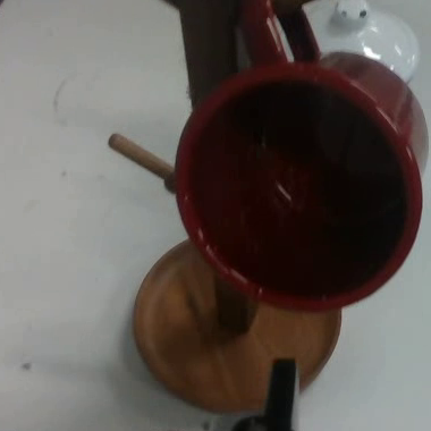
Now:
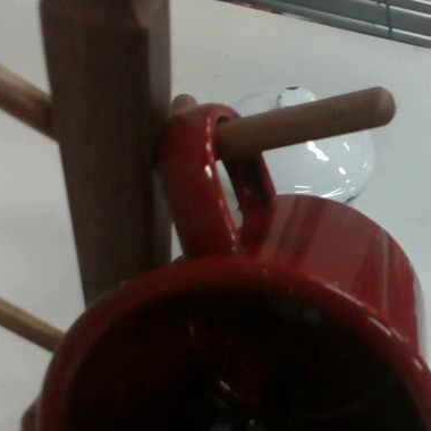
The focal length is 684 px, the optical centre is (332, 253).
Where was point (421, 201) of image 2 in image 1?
out of view
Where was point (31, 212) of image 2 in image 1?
[146, 119]
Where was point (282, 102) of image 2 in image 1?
[340, 10]
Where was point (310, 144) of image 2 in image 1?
[364, 45]
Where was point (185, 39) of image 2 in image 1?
out of view
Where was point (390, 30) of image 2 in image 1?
out of view
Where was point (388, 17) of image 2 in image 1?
out of view
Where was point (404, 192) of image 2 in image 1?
out of view
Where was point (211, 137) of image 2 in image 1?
out of view
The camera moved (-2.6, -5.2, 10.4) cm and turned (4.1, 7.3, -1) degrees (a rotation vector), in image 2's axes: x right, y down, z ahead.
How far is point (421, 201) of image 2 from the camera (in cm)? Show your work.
In image 1: out of view, so can't triangulate
Depth by eye ≈ 59.0 cm
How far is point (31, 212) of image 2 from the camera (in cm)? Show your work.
In image 1: (146, 119)
Lens distortion: small
Corrected for the turn = (146, 119) rotated by (-4.1, -7.3, 1) degrees = (53, 160)
Shift in y = 160 - 212 = -52 px
Pixels from centre = 160 - 253 = -93 px
Depth = (focal length · move down - pixels from centre · move ahead) / shift = (684 · (-5.2) - (-93) · 10.4) / (-52) = (-3556.8 - (-967.2)) / (-52) = -2589.6 / (-52) = 49.8 cm
